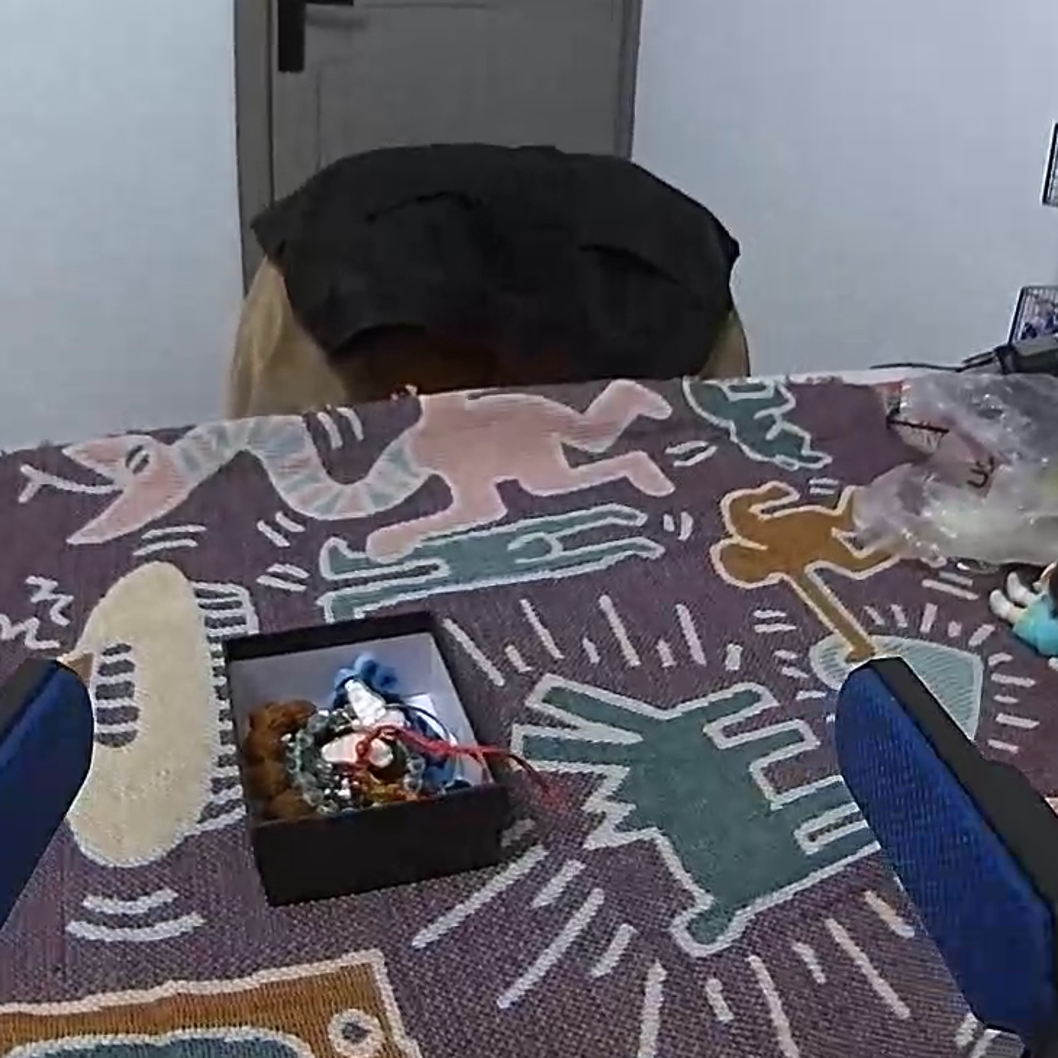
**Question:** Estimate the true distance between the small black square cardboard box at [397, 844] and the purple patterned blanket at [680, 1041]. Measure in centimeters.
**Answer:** 14.1

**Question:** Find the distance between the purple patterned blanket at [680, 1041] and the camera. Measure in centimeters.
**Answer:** 27.3

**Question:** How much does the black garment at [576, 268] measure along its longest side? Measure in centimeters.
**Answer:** 47.1

